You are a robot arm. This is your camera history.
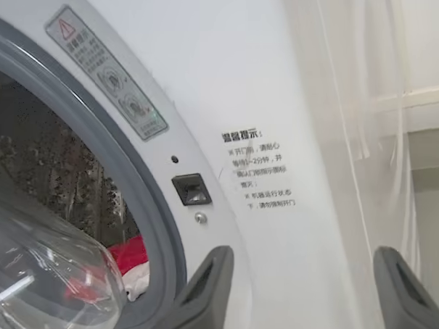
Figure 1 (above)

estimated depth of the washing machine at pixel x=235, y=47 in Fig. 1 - 160 mm
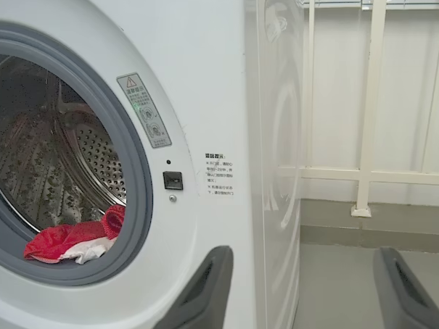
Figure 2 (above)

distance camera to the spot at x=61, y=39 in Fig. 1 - 225 mm
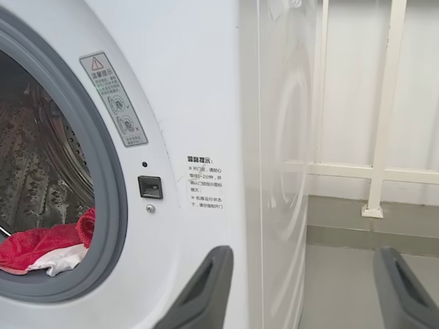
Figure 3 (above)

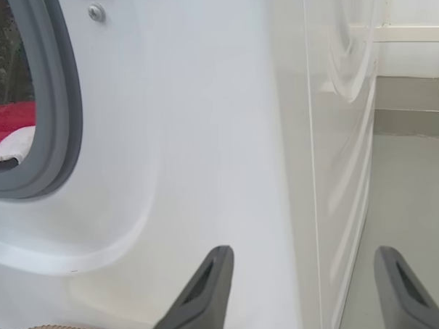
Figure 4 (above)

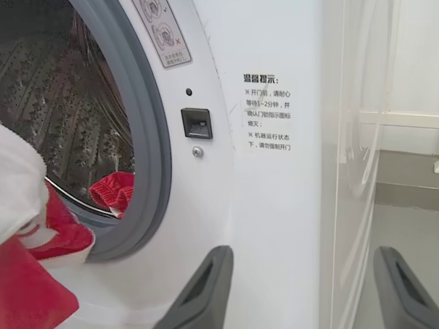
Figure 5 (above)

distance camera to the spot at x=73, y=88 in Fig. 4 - 236 mm
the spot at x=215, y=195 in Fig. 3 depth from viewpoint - 309 mm
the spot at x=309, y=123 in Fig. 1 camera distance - 163 mm
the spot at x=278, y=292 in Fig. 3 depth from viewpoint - 461 mm
